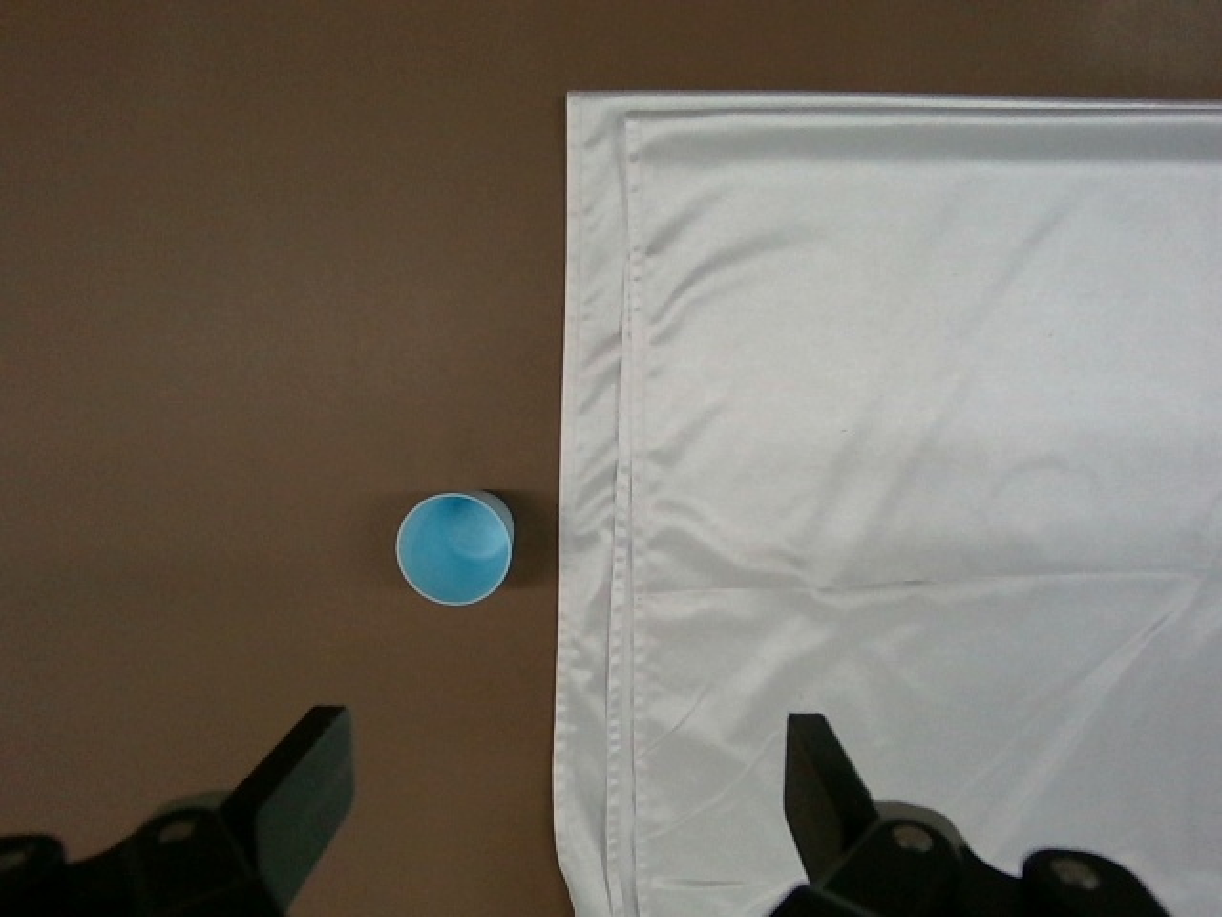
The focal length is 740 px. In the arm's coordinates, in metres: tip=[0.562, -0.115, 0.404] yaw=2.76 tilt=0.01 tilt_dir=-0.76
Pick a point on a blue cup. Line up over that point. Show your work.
Blue cup: at (455, 539)
Where the gripper would land: (609, 503)
Error right in the picture ≈ -0.120 m
Error up in the picture ≈ -0.026 m
Picture right, in the arm's axes = (cos(yaw), sin(yaw)) = (cos(2.76), sin(2.76)) = (-0.928, 0.372)
Picture up, in the arm's axes = (-sin(yaw), cos(yaw)) = (-0.372, -0.928)
Move = error right × picture right + error up × picture up = -0.120 × (-0.928, 0.372) + (-0.026) × (-0.372, -0.928) = (0.121, -0.021) m
Goal = tip + move = (0.562, -0.115) + (0.121, -0.021) = (0.683, -0.136) m
Length of the move = √(0.121² + (-0.021)²) = 0.123 m
Lined up before moving (within 0.02 m)? 0.123 ≥ 0.02, so no
